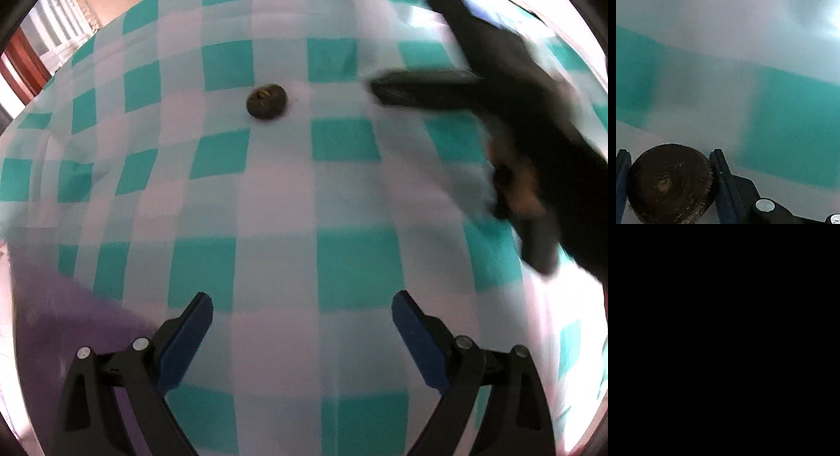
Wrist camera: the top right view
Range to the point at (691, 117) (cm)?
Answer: About 14.0 centimetres
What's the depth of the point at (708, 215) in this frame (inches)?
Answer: About 5.0 inches
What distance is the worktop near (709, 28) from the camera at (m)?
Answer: About 0.128 metres
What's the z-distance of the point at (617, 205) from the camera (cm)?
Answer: About 8.3 centimetres
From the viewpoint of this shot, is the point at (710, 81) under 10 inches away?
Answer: Yes
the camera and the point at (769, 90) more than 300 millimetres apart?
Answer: No
